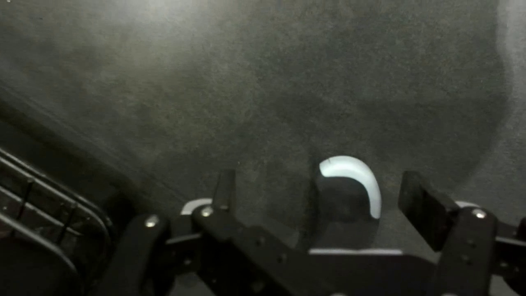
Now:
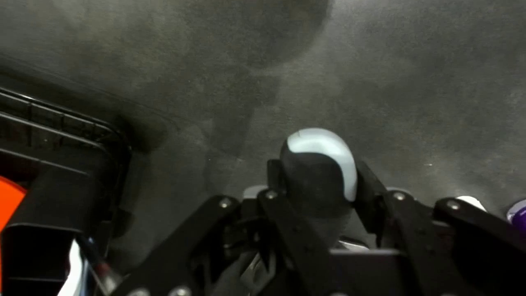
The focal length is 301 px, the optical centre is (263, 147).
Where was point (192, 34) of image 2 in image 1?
[258, 98]
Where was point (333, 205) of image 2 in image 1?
moved
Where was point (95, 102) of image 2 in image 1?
[96, 166]
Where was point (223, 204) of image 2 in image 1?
on the gripper
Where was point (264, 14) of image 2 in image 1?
[374, 87]
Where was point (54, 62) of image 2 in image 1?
[58, 102]
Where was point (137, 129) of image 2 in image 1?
[144, 214]
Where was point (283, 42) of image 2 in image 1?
[393, 133]
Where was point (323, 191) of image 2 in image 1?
moved
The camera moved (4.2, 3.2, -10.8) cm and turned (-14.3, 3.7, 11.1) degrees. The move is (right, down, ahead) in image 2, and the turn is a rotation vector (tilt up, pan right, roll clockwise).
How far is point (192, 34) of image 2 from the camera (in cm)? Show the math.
Same point in image 1: (258, 98)
Lens distortion: small
Without the rotation = (258, 98) rotated by (14.3, -3.7, -11.1) degrees = (220, 20)
Disparity in x = 220 - 192 = 28 px
Pixels from centre = 220 - 263 = -43 px
Depth = (focal length * move right - pixels from centre * move ahead) / disparity = (301 * 4.2 - (-43) * (-10.8)) / 28 = (1264.2 - 464.4) / 28 = 799.8 / 28 = 28.6 cm
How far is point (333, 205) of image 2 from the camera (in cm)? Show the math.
Same point in image 1: it moved, so can't triangulate
Estimated depth: about 15.6 cm
